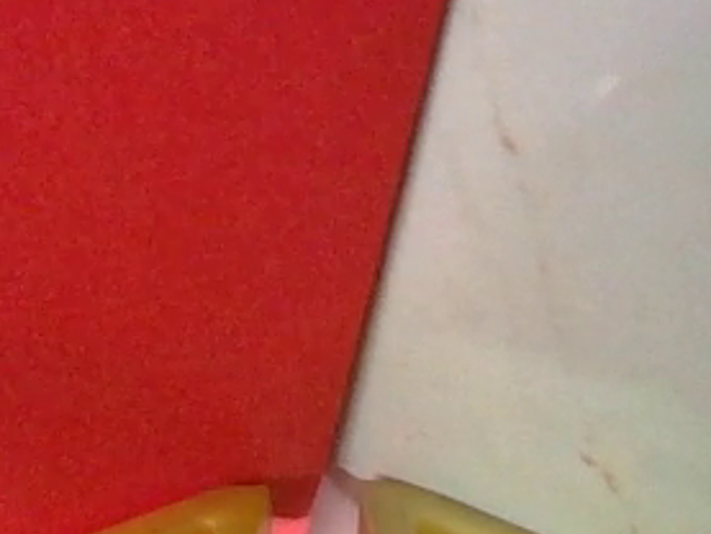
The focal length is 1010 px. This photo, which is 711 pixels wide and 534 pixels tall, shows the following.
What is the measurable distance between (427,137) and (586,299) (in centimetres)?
1.4

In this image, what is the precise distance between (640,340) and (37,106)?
41 mm

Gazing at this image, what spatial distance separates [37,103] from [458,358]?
35 millimetres

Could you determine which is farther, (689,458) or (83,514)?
(83,514)

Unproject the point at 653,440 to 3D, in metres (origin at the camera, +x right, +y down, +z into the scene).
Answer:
(0.019, 0.011, 0.066)

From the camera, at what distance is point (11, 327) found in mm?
76

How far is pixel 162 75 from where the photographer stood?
0.212 feet

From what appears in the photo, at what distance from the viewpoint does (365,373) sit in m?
0.086

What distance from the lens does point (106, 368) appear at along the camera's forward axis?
0.259 ft

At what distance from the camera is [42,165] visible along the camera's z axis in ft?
0.224

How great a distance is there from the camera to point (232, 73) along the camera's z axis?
64 mm

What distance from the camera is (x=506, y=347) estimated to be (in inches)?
2.82

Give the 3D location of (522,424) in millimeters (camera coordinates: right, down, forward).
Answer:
(12, 11, 75)

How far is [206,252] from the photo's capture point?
74 millimetres

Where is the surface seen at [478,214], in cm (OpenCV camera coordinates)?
(0.8, -0.4, 6.7)

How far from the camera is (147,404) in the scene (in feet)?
0.268

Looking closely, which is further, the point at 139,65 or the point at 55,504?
the point at 55,504

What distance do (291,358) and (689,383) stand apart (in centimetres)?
3.2

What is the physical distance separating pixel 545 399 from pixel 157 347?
2.9cm

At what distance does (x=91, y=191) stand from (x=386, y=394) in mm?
31
